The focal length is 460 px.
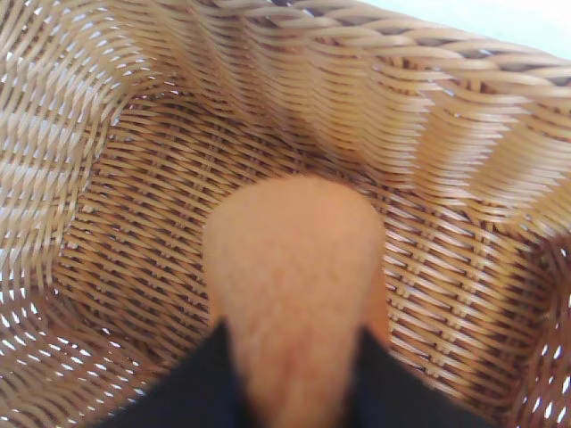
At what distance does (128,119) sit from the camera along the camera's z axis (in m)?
0.29

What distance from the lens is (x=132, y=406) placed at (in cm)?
7.2

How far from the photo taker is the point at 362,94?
18.8cm
